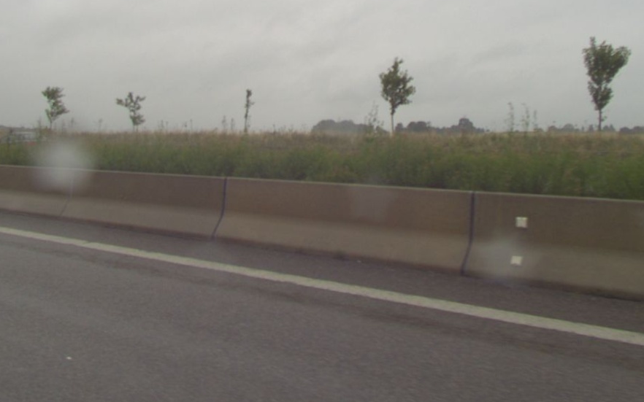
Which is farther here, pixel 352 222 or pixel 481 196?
pixel 352 222

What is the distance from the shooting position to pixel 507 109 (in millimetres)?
7372

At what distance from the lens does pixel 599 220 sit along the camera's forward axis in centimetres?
667

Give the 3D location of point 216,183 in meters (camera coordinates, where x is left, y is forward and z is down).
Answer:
(1.41, 9.62, -0.23)

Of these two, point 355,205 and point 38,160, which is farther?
point 38,160

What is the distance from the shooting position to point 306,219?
868cm

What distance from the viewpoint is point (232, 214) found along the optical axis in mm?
9372

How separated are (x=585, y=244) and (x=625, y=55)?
26.5 metres

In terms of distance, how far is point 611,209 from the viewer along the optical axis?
660 centimetres

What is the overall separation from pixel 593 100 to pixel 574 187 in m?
25.2

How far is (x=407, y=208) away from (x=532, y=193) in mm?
1312

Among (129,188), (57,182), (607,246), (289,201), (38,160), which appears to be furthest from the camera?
(38,160)

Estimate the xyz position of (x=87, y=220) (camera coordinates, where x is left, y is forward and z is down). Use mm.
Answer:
(3598, 11038, 294)

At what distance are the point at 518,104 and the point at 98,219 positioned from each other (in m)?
6.49

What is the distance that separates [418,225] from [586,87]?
25.4 m

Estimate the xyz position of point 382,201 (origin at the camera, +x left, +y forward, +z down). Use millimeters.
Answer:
(-642, 8006, -13)

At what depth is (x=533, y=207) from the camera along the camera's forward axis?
7042mm

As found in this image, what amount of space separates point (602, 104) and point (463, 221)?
25.6 m

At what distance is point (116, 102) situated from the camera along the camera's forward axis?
157ft

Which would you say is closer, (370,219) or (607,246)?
(607,246)

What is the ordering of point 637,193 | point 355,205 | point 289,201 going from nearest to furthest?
point 637,193 < point 355,205 < point 289,201

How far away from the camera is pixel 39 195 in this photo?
12131mm

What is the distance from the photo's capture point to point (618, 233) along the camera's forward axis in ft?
21.5
